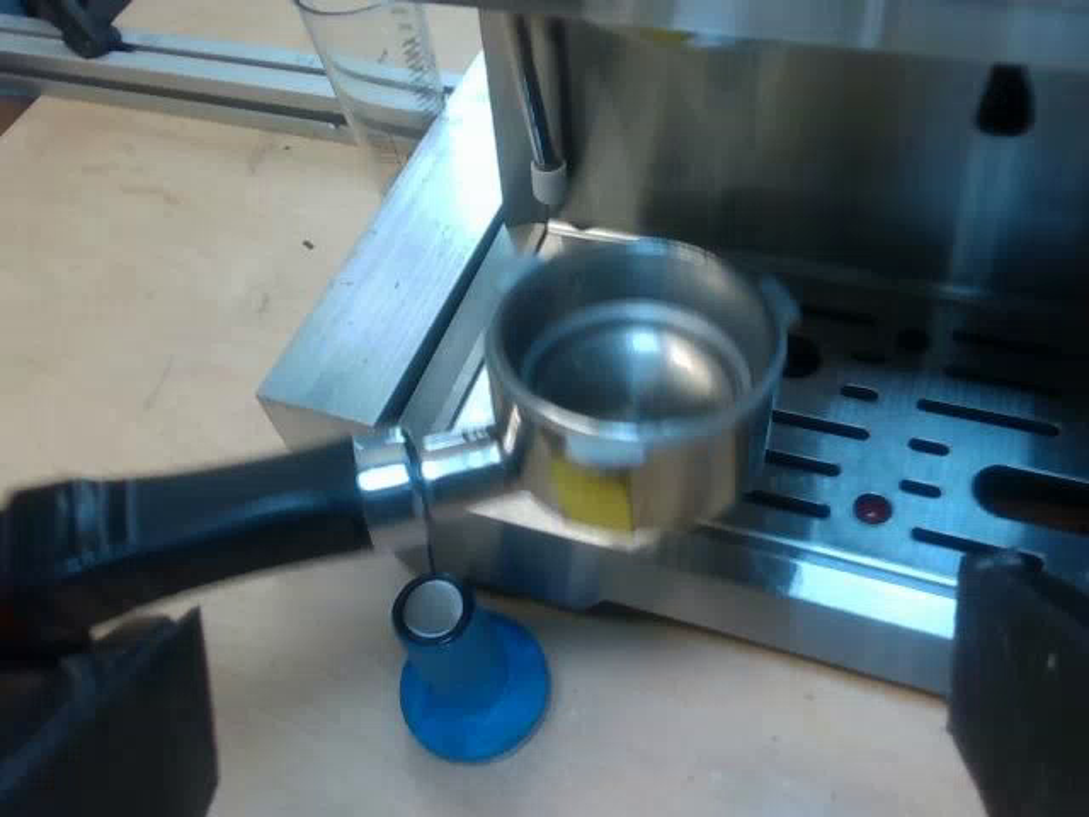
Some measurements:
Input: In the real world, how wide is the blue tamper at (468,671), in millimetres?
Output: Somewhere near 48 mm.
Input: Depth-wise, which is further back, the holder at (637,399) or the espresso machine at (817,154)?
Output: That's the espresso machine.
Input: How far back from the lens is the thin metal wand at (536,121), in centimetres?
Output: It's about 36 cm away.
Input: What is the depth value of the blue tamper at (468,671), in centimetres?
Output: 31 cm.
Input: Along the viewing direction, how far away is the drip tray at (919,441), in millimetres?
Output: I'd say 331 mm.
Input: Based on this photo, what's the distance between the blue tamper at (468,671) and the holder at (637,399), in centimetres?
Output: Somewhere around 12 cm.
